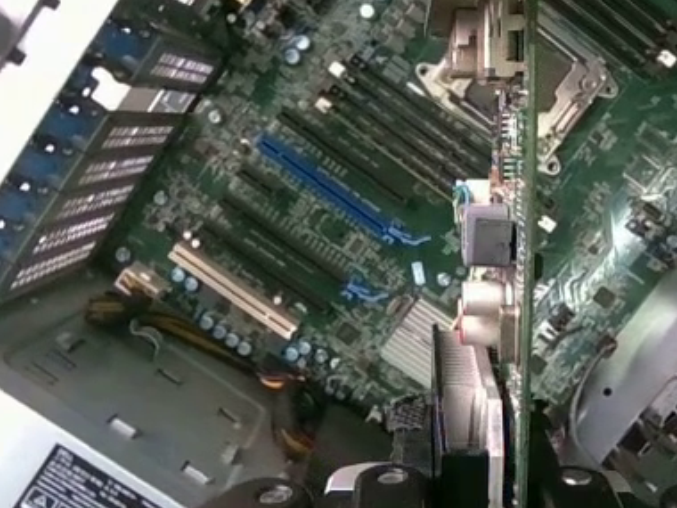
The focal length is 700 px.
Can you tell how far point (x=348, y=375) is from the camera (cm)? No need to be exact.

44 centimetres

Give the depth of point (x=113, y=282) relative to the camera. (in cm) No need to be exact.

44 centimetres

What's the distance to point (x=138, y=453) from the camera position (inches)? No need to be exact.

12 inches

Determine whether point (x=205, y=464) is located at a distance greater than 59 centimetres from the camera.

nope

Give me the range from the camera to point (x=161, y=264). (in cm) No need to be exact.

44 centimetres

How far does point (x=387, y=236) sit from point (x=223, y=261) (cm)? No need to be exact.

10 centimetres

